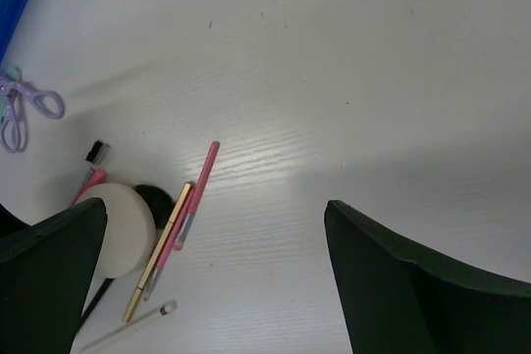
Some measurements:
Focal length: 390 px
Prompt: left or right of the gripper, the white pencil at column 130, row 328?
Response: Left.

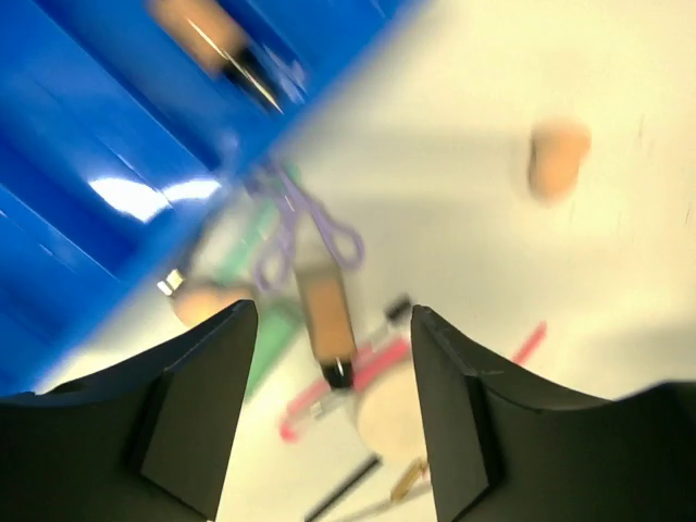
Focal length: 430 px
Prompt: left or right of the gripper, the beige sponge at column 201, row 305?
Response: Left.

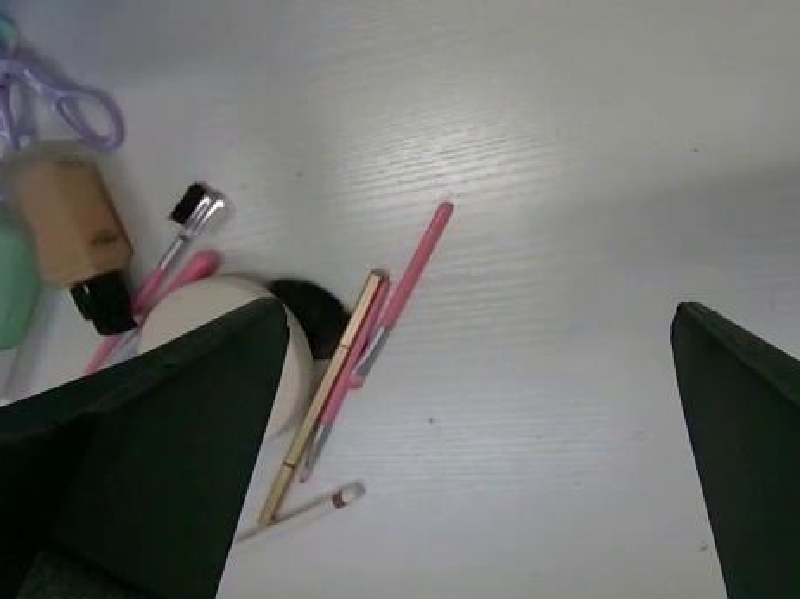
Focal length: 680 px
Prompt: left or right of the gripper, the pink pencil at column 405, row 283?
Response: Left.

